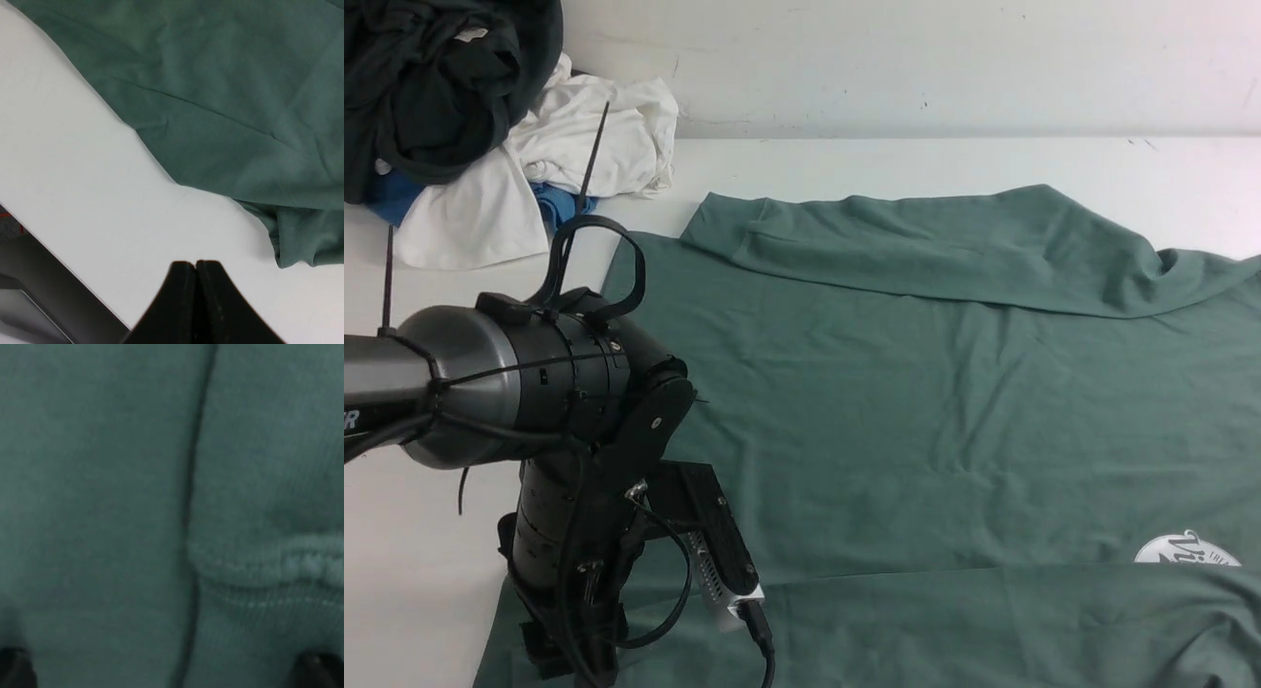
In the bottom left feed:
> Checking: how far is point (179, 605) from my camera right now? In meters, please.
0.106 m
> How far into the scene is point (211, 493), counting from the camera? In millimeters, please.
91 mm
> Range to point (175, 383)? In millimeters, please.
86 mm
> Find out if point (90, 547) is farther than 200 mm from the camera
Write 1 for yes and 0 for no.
0
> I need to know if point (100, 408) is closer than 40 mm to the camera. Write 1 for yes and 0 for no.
0
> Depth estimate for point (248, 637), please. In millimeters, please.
104 mm
